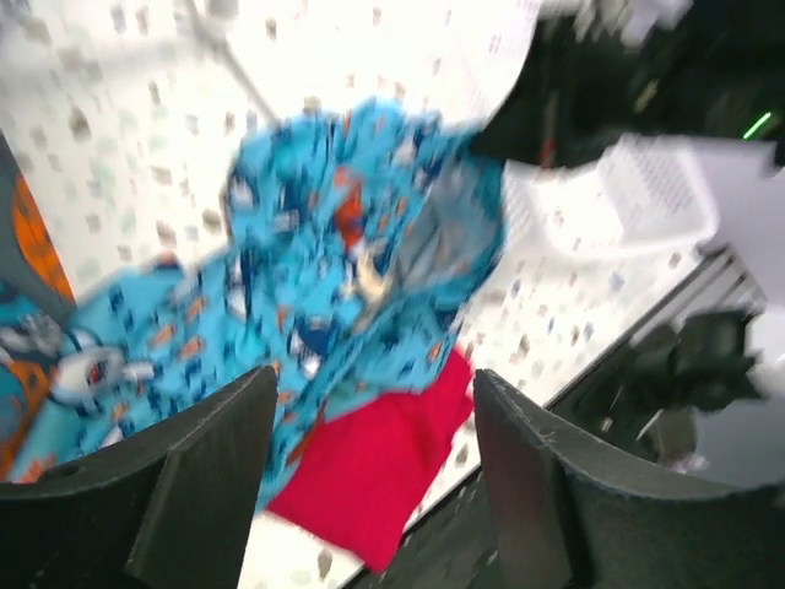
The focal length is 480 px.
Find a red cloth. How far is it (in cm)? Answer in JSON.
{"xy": [369, 466], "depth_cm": 39.9}
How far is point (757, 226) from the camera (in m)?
0.659
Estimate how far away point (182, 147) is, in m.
0.443
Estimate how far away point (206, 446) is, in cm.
9.3
